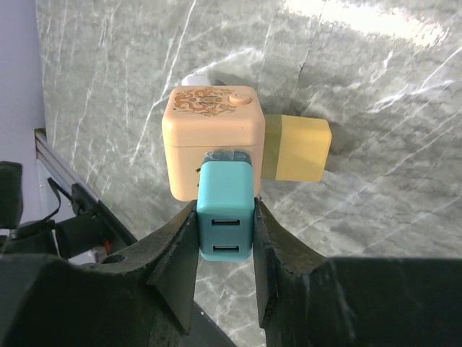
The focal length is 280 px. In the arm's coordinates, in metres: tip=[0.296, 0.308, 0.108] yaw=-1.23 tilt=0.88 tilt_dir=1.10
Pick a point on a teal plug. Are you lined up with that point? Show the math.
Teal plug: at (225, 198)
Where the gripper would land, going straight down: (283, 181)
Offset right in the picture ≈ 0.012 m (as if seen from straight overhead; perspective puts the point's pixel left of the landing spot)
Offset up in the picture ≈ 0.012 m (as if seen from straight overhead; perspective puts the point's pixel below the landing spot)
Picture right, in the arm's axes = (cos(yaw), sin(yaw)) = (cos(-1.23), sin(-1.23)) = (0.334, -0.942)
Picture up, in the arm's axes = (-sin(yaw), cos(yaw)) = (0.942, 0.334)
Move = offset right · picture right + offset up · picture up = 0.012 · (0.334, -0.942) + 0.012 · (0.942, 0.334) = (0.015, -0.007) m
Target = tip + move = (0.296, 0.308) + (0.015, -0.007) = (0.311, 0.301) m
Length of the move = √(0.015² + (-0.007)²) = 0.017 m
Lined up (within 0.02 m)? 0.017 < 0.02, so yes
